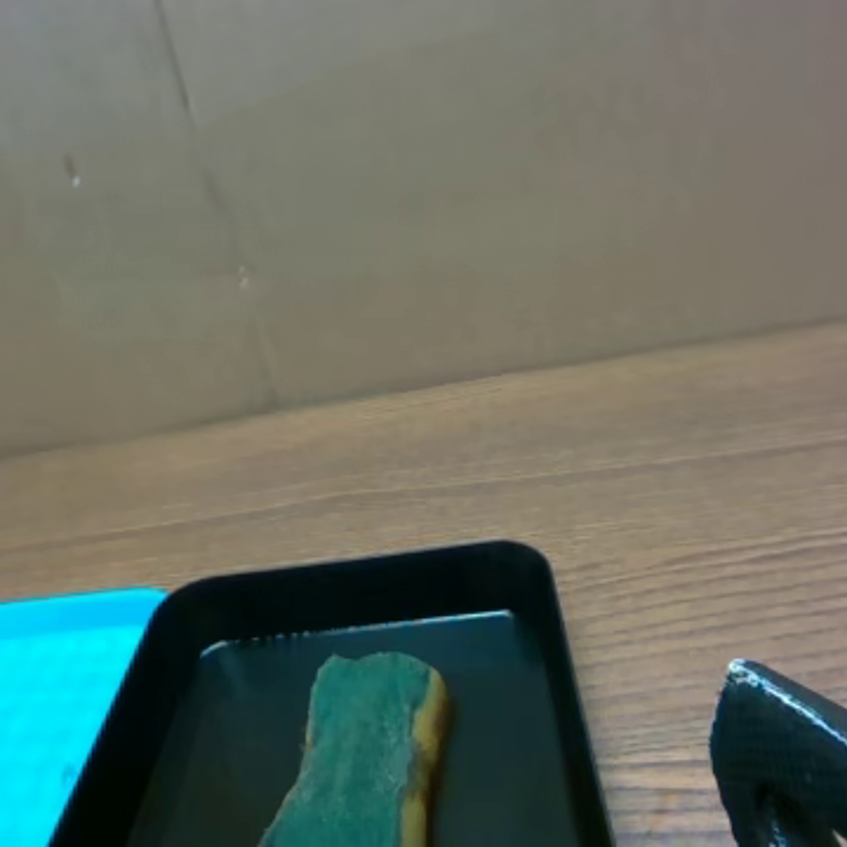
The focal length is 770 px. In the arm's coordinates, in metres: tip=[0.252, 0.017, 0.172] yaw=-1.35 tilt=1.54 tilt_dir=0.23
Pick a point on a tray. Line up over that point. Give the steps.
Tray: at (191, 768)
Where the gripper would land: below the image
Gap right in the image ≈ -0.108 m
Gap up in the image ≈ 0.154 m
Image right, in the arm's axes = (cos(yaw), sin(yaw)) = (cos(-1.35), sin(-1.35)) = (0.219, -0.976)
Image up, in the arm's axes = (-sin(yaw), cos(yaw)) = (0.976, 0.219)
Move = gap right * image right + gap up * image up = -0.108 * (0.219, -0.976) + 0.154 * (0.976, 0.219) = (0.127, 0.139) m
Target = tip + move = (0.252, 0.017) + (0.127, 0.139) = (0.379, 0.156) m
Distance to move = sqrt(0.127^2 + 0.139^2) = 0.188 m
Already lined up (within 0.02 m)? 0.188 >= 0.02, so no
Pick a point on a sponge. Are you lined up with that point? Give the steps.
Sponge: at (379, 697)
Where the gripper would land: below the image
Gap right in the image ≈ -0.021 m
Gap up in the image ≈ 0.150 m
Image right, in the arm's axes = (cos(yaw), sin(yaw)) = (cos(-1.35), sin(-1.35)) = (0.219, -0.976)
Image up, in the arm's axes = (-sin(yaw), cos(yaw)) = (0.976, 0.219)
Move = gap right * image right + gap up * image up = -0.021 * (0.219, -0.976) + 0.150 * (0.976, 0.219) = (0.142, 0.053) m
Target = tip + move = (0.252, 0.017) + (0.142, 0.053) = (0.394, 0.070) m
Distance to move = sqrt(0.142^2 + 0.053^2) = 0.152 m
Lined up (within 0.02 m)? 0.152 >= 0.02, so no
